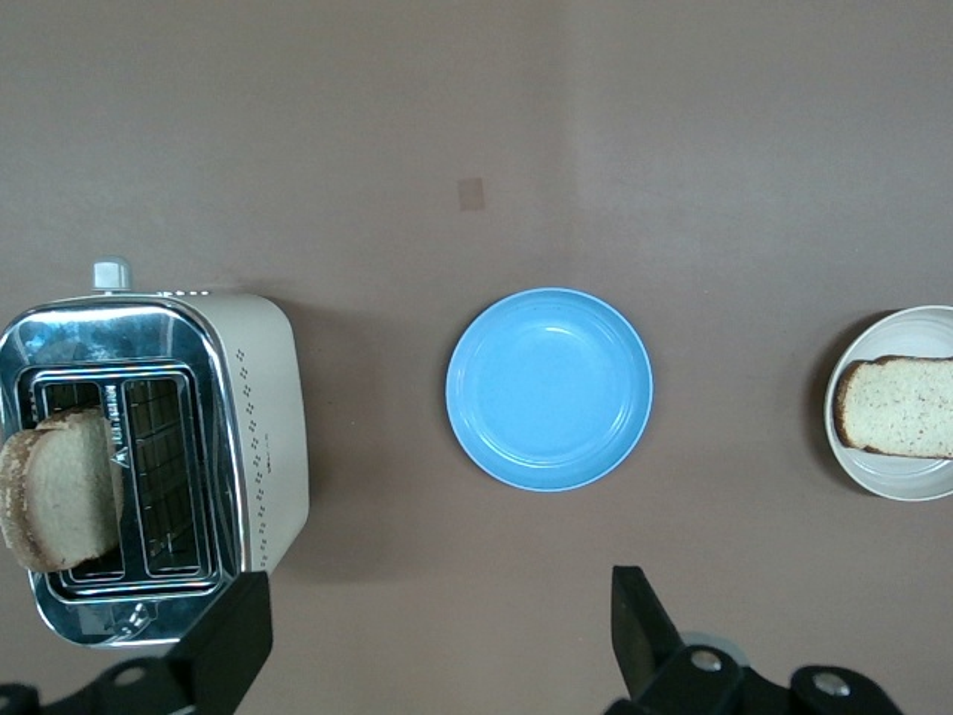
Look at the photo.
Looking down from my wrist, is the toaster at (x=189, y=371) off to my left? (Y/N)
Y
Can you confirm the blue plate at (x=551, y=371) lies to the right of the end effector? (Y/N)
Y
From this vantage point, how far off is the blue plate at (x=551, y=371)? (in inches)
around 22.3 inches
